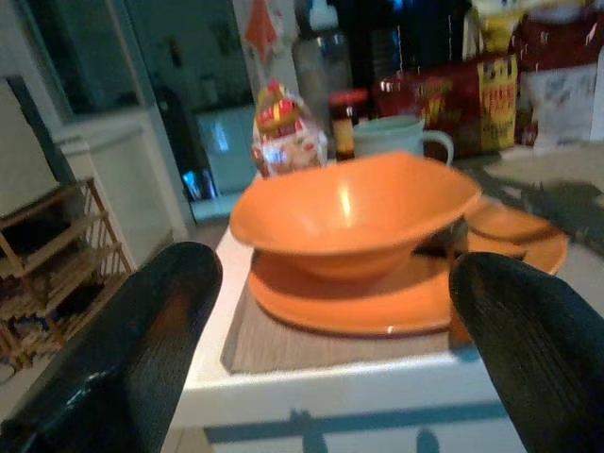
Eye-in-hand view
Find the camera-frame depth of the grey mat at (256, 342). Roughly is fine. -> 25 centimeters from the camera.
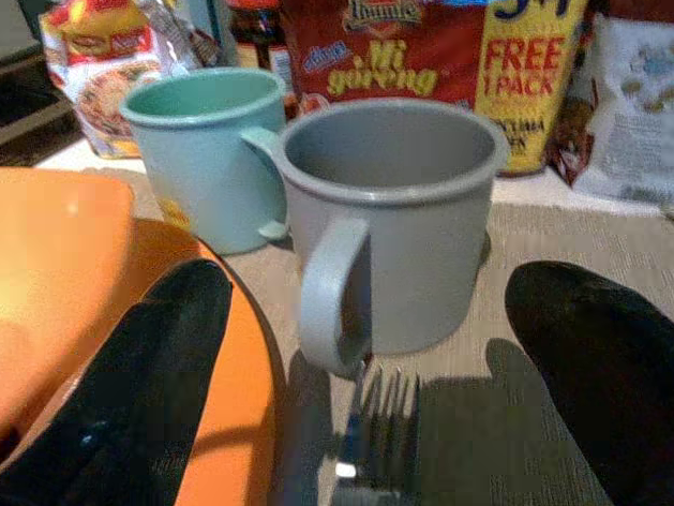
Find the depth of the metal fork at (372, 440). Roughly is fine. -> 14 centimeters from the camera.
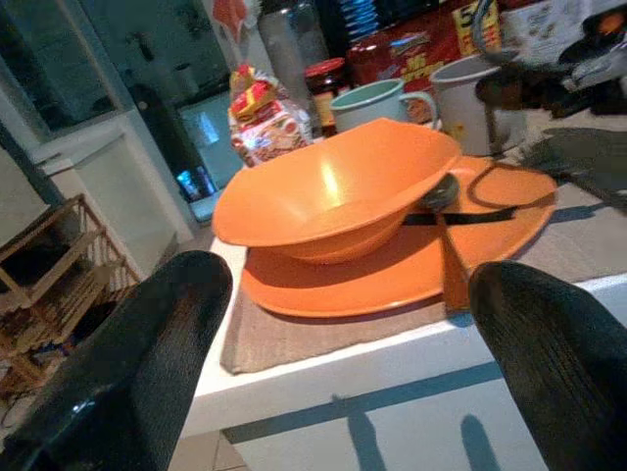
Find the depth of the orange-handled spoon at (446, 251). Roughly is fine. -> 25 centimeters from the camera.
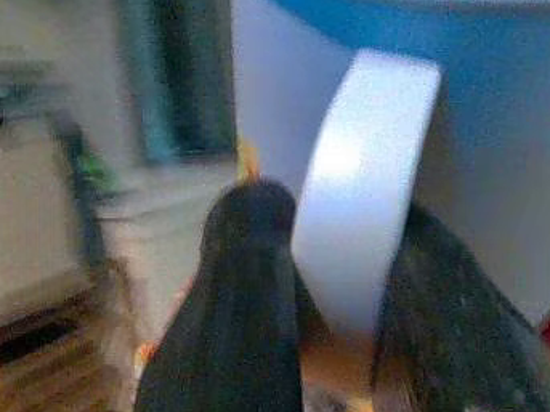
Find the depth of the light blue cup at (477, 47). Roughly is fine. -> 8 centimeters from the camera.
